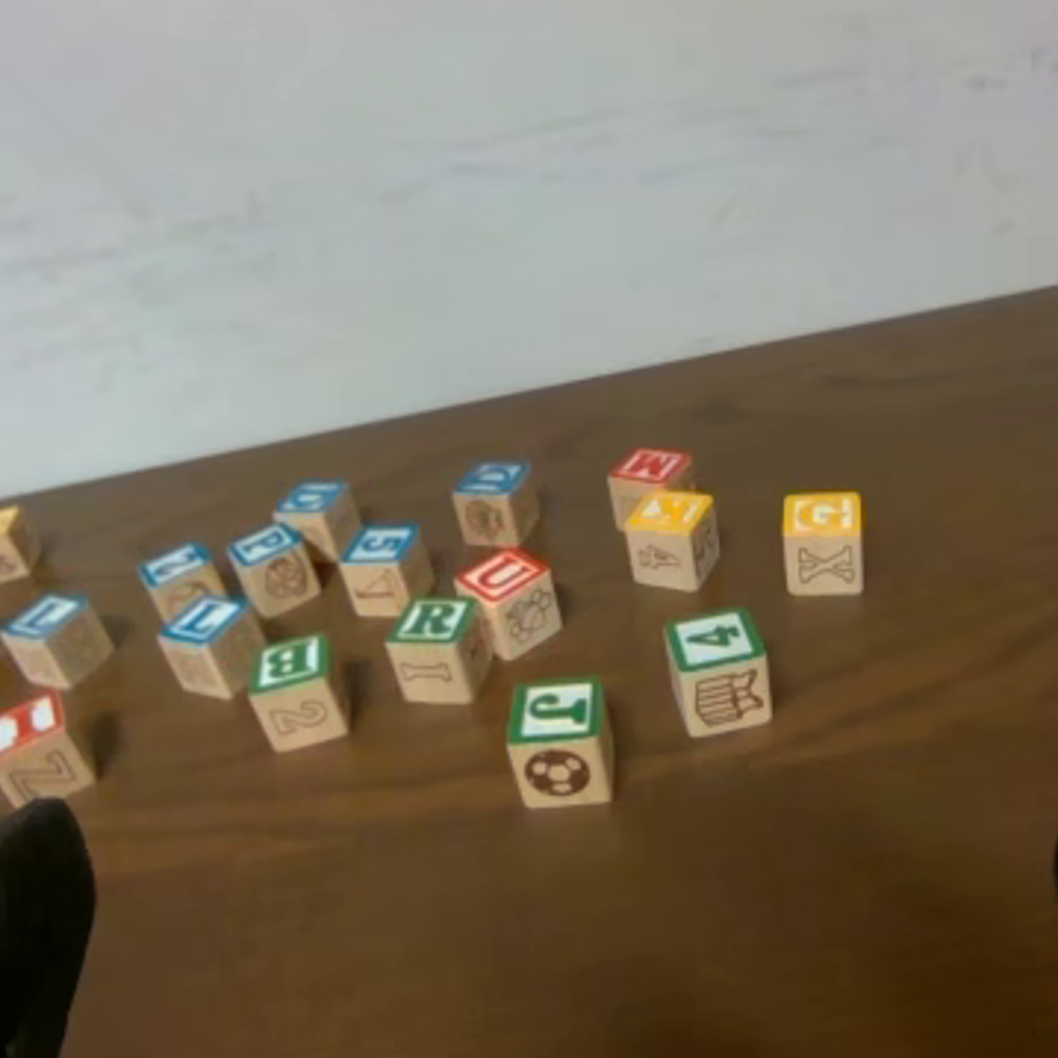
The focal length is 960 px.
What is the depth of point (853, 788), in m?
0.30
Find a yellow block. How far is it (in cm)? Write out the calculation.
Pixel: (817, 514)
Edge pixels: (785, 514), (862, 514)
Span in pixels = 862 - 785 = 77 px
Real span ≈ 3.0 cm
Depth = focal length · real span / span in pixels = 960 · 3.0 / 77 = 37.4 cm
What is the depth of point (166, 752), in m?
0.39
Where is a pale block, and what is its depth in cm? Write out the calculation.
Pixel: (437, 649)
Edge pixels: (387, 651), (490, 651)
Span in pixels = 490 - 387 = 103 px
Real span ≈ 4.1 cm
Depth = focal length · real span / span in pixels = 960 · 4.1 / 103 = 38.2 cm
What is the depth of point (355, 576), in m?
0.42
